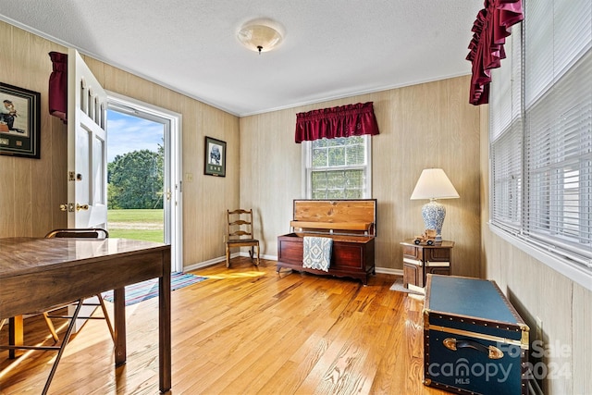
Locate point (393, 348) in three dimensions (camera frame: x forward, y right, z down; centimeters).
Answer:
(180, 64, 99)

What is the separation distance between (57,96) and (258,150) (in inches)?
106

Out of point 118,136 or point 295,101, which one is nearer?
point 118,136

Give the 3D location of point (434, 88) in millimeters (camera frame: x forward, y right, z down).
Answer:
(3328, 1688, -1332)

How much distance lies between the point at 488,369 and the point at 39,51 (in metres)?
3.96

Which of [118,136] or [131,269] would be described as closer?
[131,269]

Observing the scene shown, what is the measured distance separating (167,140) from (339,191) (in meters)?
2.48

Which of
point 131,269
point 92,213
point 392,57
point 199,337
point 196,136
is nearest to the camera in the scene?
point 131,269

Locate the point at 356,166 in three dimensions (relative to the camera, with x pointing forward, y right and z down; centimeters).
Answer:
(382, 85, -43)

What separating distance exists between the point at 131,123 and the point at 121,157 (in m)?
0.44

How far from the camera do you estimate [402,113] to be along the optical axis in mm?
3504

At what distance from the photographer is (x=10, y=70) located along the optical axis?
223 centimetres

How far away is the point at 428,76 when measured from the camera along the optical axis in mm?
3246

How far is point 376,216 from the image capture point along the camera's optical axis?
3.63 metres

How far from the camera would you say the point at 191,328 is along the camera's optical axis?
2.07 meters

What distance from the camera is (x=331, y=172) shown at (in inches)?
158

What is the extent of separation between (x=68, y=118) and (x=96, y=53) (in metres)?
1.14

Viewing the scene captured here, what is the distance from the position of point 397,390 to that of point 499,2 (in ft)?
6.29

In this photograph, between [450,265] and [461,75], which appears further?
[461,75]

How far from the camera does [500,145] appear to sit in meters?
2.06

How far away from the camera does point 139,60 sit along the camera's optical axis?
2.87 meters

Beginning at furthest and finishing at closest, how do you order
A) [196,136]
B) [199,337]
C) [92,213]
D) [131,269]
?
[196,136], [92,213], [199,337], [131,269]

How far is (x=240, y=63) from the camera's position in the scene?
2.95 m
